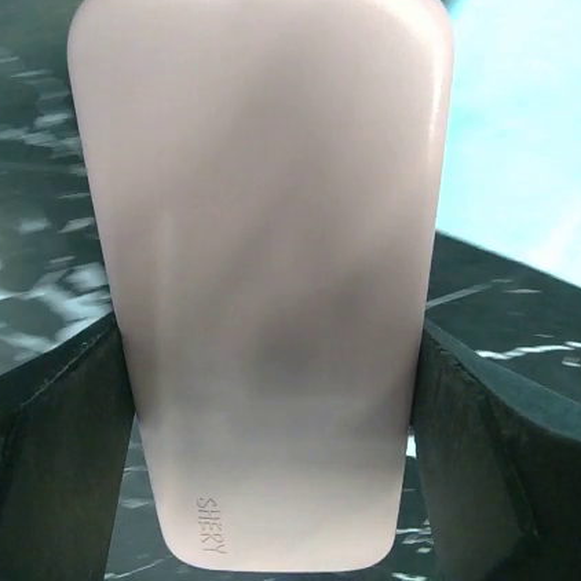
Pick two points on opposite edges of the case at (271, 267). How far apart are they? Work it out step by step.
Real size ≈ 6.7 cm
Edges: (106, 267), (428, 267)
Apparent size = 428 − 106 = 322 px
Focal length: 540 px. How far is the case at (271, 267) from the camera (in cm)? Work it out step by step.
Distance = focal length × real size / apparent size = 540 × 6.7 / 322 = 11.2 cm
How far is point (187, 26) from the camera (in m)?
0.091
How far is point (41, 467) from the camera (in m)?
0.084
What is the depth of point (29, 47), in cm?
11.6
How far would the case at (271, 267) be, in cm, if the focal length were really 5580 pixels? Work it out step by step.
Distance = focal length × real size / apparent size = 5580 × 6.7 / 322 = 116.1 cm
